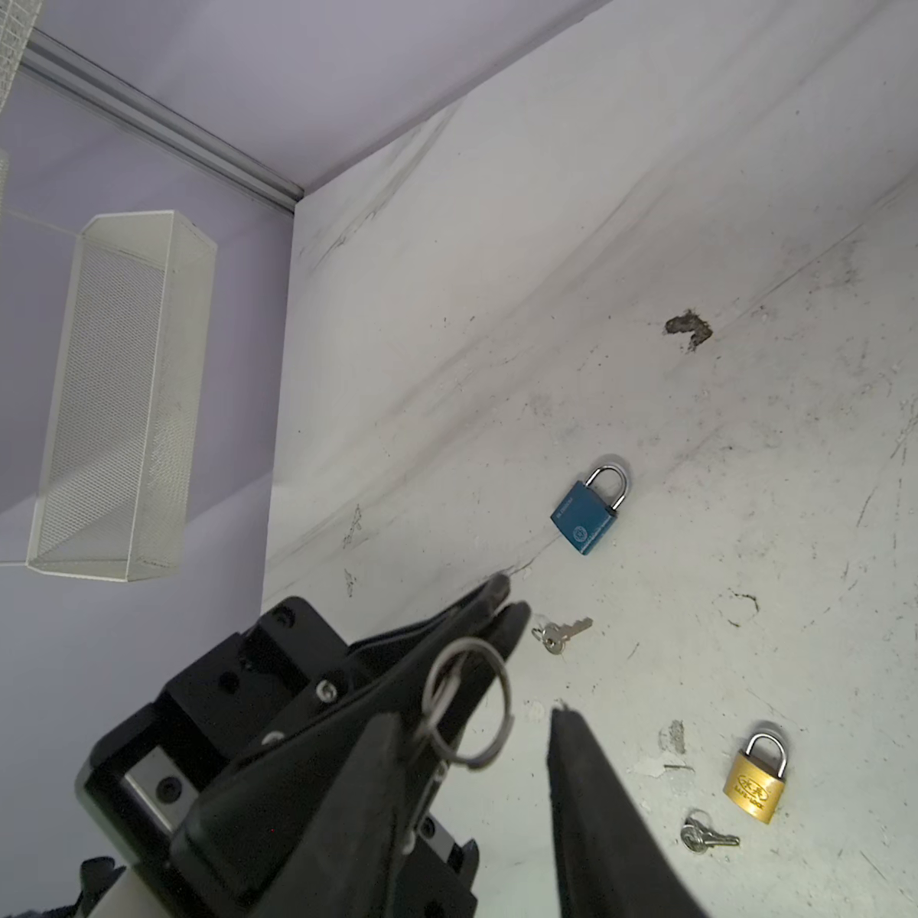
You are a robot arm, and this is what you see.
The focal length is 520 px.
### For someone standing across from the camera and looking straight back at it, is the blue padlock at 587,510 to the left or right of the brass padlock at 760,774?
right

### The brass padlock at 760,774 would end up on which side, right or left, if the picture were turned through 360°?
right

